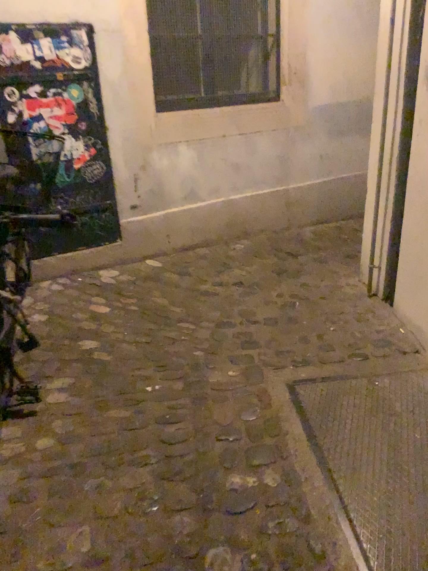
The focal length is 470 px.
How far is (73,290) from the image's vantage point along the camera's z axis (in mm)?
2807

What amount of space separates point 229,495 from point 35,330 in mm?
1372

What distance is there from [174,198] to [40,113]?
3.30 ft

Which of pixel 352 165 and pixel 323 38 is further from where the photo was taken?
pixel 352 165

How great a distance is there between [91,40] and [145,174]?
82 cm

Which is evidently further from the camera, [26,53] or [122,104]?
[122,104]

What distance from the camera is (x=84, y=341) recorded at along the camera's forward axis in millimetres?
2316

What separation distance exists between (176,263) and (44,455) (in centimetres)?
172

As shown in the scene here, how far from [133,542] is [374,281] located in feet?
5.78

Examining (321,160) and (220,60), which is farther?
(321,160)

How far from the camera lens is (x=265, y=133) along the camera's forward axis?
11.5 ft

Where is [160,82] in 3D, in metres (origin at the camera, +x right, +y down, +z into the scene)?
(-0.34, -1.27, 3.04)

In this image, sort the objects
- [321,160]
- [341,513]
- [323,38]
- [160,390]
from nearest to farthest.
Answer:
[341,513] < [160,390] < [323,38] < [321,160]

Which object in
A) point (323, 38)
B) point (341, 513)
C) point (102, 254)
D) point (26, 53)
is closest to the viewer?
point (341, 513)

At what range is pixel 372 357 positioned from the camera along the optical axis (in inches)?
82.1

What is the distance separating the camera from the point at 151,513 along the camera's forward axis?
146 cm

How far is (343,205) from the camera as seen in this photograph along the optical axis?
4.18 meters

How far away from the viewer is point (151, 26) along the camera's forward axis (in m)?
2.93

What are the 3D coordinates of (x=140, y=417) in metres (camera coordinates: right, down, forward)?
(-0.28, 0.54, 1.84)

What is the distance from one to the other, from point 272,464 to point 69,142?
2.11 m

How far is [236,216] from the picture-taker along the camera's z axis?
3566mm

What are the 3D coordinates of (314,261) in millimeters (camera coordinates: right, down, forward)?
(685, -124, 3178)

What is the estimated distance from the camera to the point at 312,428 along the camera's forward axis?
1.73m
